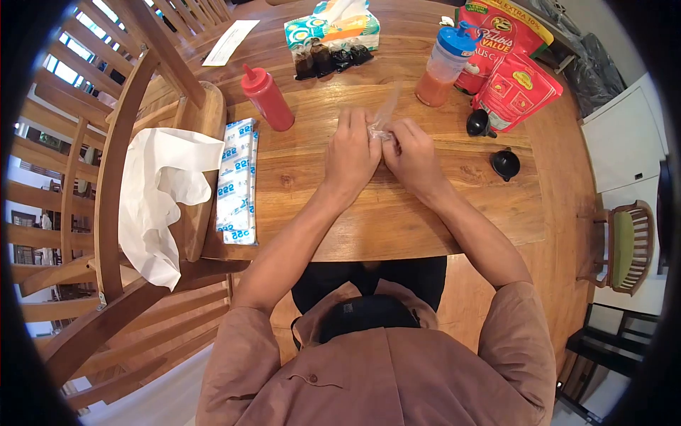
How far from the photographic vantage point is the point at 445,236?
1.121 feet

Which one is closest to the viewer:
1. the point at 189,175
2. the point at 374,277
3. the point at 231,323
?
the point at 231,323

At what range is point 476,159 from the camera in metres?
0.358

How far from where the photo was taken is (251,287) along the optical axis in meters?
0.287

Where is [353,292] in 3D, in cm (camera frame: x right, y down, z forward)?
(2.9, 19.6, 49.7)

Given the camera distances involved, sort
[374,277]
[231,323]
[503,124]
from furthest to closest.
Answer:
[374,277] > [503,124] > [231,323]

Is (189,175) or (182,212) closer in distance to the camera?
(189,175)

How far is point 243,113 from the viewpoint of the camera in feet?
1.337

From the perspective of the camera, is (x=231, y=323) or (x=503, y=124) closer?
(x=231, y=323)

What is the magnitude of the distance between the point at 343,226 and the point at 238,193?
0.632 ft

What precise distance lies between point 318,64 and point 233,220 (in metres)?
0.348

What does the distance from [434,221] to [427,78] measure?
0.860 feet

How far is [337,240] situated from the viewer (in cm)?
36.3

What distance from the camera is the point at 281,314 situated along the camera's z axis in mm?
1103

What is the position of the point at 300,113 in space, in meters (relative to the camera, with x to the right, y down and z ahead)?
(-0.081, -0.192, 0.397)

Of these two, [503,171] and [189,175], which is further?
[503,171]

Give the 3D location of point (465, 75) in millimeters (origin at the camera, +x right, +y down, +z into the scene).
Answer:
(249, -270, 325)

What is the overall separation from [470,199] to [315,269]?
41.0 cm

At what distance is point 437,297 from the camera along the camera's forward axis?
537 mm

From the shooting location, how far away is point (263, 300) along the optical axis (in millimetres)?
300

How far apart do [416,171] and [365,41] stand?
31.9cm

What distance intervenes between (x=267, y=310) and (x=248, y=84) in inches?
13.55

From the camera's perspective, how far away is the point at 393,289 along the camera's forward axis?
0.476m
